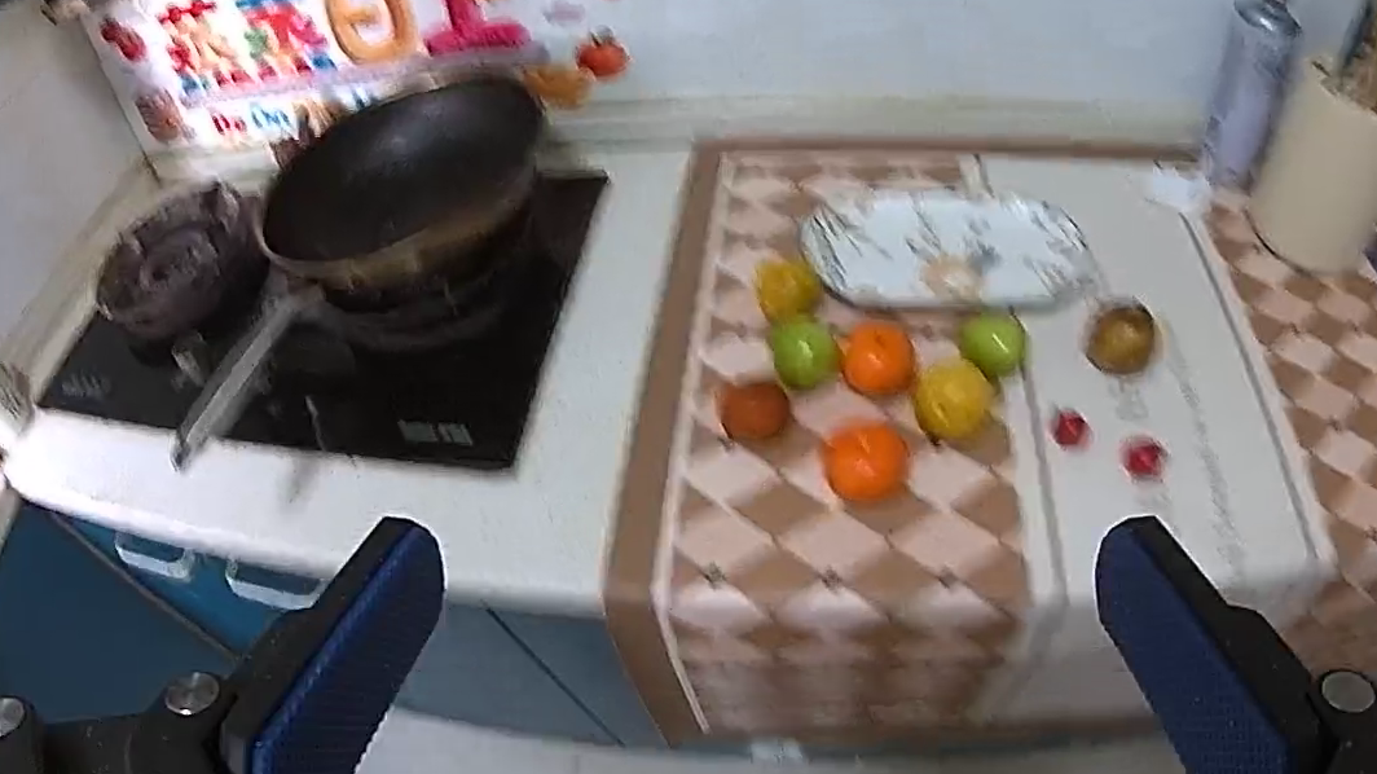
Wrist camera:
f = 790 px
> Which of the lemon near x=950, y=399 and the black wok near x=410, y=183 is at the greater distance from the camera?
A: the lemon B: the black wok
B: the black wok
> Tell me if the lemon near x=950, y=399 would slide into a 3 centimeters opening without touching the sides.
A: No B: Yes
A: No
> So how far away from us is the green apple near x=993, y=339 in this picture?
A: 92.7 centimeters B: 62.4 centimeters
B: 62.4 centimeters
